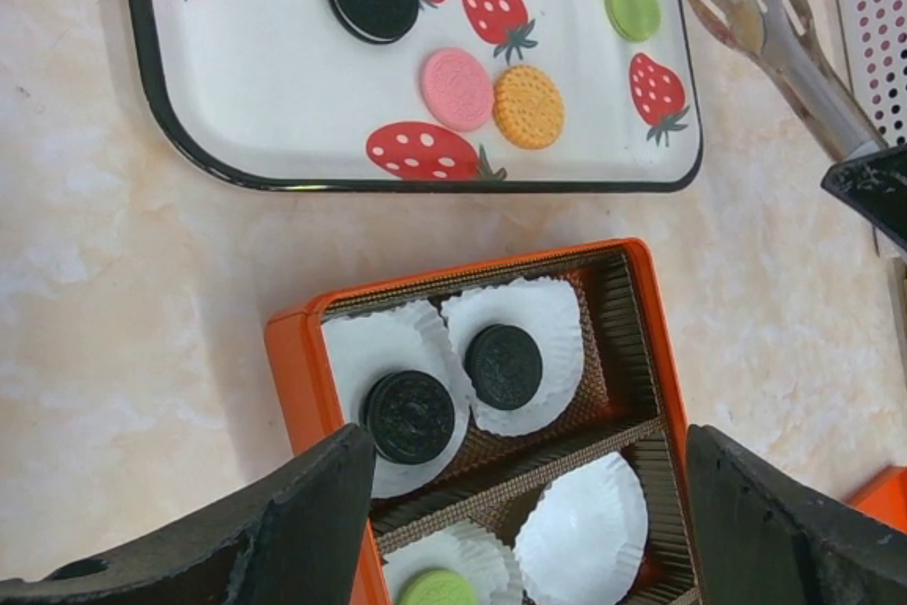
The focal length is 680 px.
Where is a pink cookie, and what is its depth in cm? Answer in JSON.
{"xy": [458, 85], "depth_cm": 37.4}
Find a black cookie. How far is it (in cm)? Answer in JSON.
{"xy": [503, 360], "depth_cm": 36.8}
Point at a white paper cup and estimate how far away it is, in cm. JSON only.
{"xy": [582, 531], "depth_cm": 40.0}
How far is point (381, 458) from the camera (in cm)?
32.0
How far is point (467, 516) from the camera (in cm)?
34.3
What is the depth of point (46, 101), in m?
0.262
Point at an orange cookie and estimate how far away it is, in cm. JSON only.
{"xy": [527, 109], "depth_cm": 39.8}
